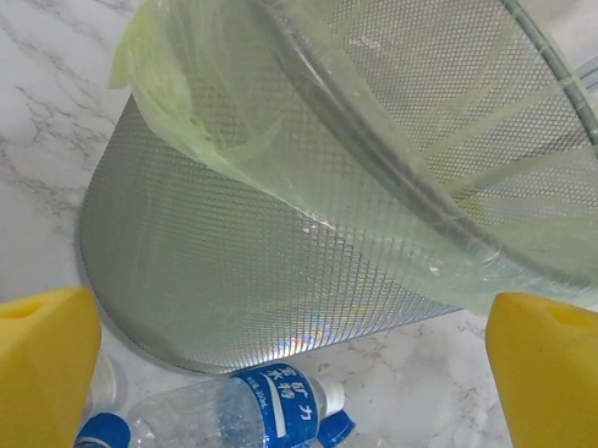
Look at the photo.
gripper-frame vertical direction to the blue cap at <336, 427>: down
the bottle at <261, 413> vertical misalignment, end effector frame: down 22.1 cm
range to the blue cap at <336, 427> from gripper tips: 33.3 cm
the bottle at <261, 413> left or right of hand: left
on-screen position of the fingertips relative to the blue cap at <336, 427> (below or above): above
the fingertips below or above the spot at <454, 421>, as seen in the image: above
